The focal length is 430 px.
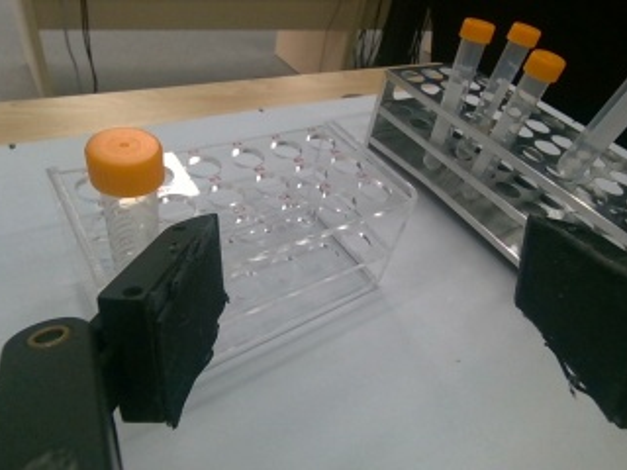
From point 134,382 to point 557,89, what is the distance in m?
1.322

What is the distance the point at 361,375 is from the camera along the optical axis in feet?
0.717

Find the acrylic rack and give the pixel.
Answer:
(304, 222)

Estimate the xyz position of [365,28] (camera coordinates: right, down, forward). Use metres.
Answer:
(0.220, -0.871, 1.773)

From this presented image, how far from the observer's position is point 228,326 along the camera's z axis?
0.221 m

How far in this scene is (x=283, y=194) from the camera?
0.666 ft

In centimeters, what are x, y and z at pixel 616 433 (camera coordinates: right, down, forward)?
(16.1, 10.6, 21.9)

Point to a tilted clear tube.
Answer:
(622, 104)

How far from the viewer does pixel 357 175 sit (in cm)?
22.6

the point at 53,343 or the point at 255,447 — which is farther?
the point at 255,447

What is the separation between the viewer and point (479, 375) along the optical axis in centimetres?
23.1

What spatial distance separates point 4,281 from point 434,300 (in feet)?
0.787

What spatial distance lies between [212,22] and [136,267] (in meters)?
1.625

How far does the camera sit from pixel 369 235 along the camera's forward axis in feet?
0.729

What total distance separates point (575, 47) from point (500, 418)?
3.817ft

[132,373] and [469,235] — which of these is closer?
[132,373]

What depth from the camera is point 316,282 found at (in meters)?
0.219

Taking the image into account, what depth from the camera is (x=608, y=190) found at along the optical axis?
0.844 ft

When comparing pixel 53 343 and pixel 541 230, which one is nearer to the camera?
pixel 53 343
